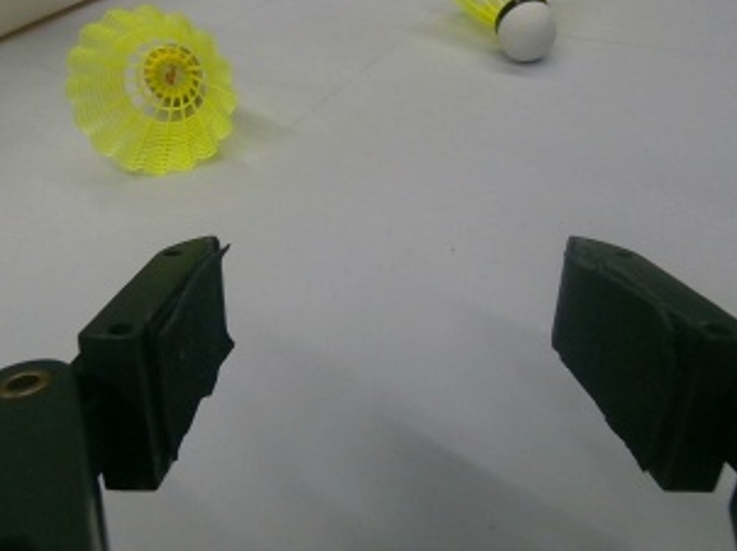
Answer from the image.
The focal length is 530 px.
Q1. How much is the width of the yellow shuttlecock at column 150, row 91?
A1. The yellow shuttlecock at column 150, row 91: about 63 millimeters.

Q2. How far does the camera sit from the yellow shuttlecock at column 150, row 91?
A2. Depth: 246 millimeters.

